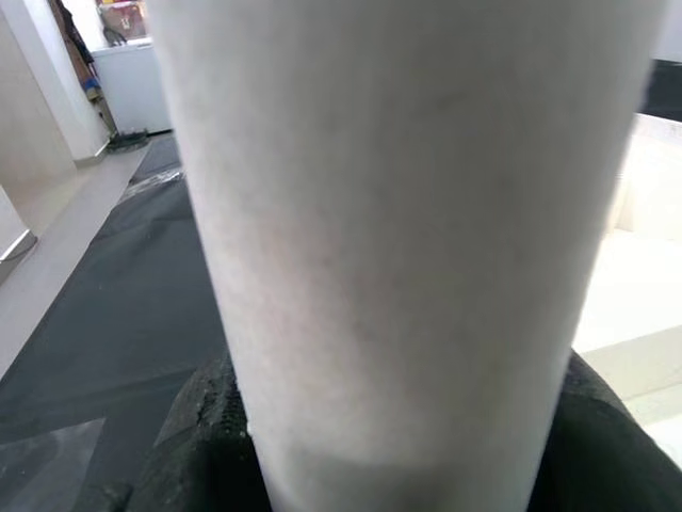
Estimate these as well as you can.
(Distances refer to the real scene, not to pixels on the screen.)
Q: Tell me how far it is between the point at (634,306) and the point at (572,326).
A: 7.3 in.
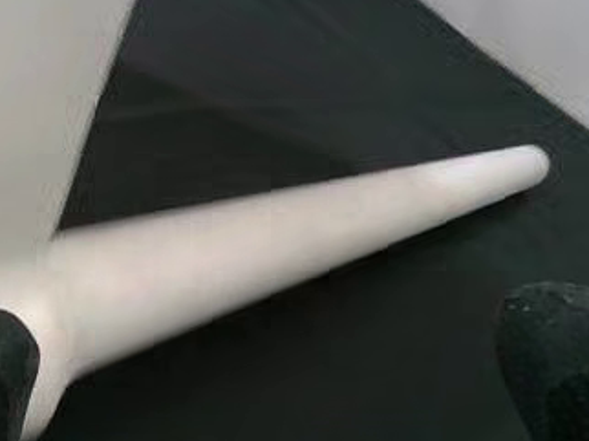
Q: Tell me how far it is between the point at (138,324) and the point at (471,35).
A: 26.0 in.
